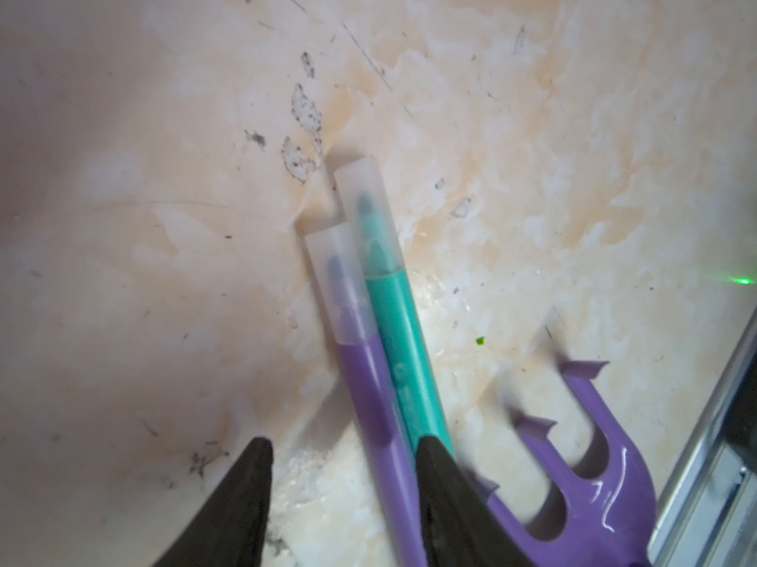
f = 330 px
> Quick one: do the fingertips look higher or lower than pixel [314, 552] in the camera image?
higher
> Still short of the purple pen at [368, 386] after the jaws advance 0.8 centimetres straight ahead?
yes
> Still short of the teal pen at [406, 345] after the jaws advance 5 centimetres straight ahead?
no
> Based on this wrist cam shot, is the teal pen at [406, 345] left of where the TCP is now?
no
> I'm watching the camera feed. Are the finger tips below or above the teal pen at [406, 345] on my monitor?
below
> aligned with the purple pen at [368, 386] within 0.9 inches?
yes
